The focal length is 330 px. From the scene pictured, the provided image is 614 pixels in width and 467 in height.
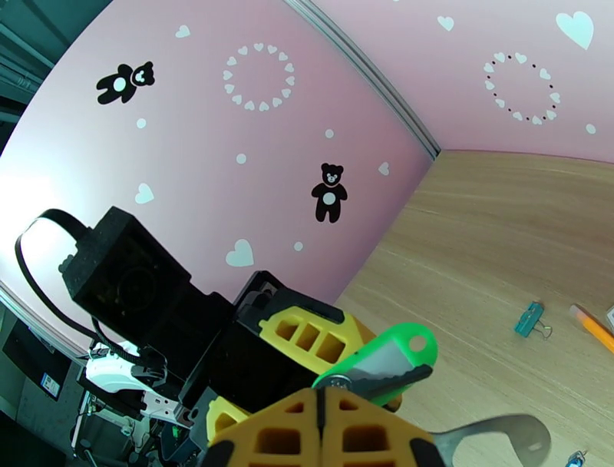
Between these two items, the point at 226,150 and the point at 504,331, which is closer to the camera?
the point at 504,331

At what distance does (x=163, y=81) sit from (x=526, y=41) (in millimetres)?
761

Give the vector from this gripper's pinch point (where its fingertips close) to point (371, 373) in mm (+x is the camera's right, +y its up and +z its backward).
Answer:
(15, 7, -7)

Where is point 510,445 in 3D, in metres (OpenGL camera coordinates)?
(0.256, -0.271, -0.297)

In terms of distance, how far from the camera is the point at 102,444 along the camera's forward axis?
6.361 ft

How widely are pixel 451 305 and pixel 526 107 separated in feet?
1.415

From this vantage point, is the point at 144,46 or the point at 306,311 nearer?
the point at 306,311

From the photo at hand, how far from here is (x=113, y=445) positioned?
208.5 centimetres

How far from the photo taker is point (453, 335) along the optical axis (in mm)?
493

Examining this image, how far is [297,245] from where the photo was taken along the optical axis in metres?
0.812

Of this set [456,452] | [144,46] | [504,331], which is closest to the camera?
[456,452]

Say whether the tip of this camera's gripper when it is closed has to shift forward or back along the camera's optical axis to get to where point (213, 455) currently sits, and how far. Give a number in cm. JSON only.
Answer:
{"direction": "back", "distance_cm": 3.4}

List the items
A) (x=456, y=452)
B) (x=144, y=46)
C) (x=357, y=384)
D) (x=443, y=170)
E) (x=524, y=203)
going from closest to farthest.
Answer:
1. (x=357, y=384)
2. (x=456, y=452)
3. (x=524, y=203)
4. (x=144, y=46)
5. (x=443, y=170)

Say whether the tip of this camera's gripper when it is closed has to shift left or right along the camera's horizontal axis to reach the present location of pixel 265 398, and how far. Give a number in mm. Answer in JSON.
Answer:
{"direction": "left", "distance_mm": 30}

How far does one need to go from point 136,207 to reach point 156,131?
0.179 metres

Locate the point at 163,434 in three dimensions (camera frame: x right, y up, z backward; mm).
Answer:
(-528, -655, -846)

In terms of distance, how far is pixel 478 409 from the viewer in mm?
373

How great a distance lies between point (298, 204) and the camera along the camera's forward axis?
2.612 ft

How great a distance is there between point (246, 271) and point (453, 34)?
0.713 metres

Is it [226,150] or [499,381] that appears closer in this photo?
[499,381]

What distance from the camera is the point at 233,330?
0.146 meters

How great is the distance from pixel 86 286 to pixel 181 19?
0.797 m

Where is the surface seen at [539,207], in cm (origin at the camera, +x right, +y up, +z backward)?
(41.6, 6.6, -49.4)

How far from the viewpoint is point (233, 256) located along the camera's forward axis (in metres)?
0.753

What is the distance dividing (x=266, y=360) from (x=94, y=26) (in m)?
0.879

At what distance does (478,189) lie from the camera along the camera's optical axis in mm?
653

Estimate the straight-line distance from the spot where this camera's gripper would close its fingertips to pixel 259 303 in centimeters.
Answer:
6.9
